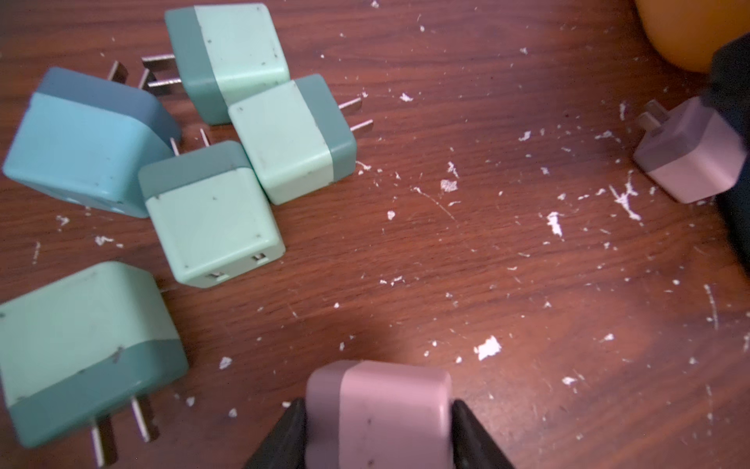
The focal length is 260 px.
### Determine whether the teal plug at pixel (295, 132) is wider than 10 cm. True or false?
False

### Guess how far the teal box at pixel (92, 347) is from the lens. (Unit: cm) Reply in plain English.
Along the camera's viewing axis, the teal box at pixel (92, 347) is 8.5 cm out.

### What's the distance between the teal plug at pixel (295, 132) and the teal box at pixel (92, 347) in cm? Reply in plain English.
distance from the teal plug at pixel (295, 132) to the teal box at pixel (92, 347) is roughly 10.0 cm

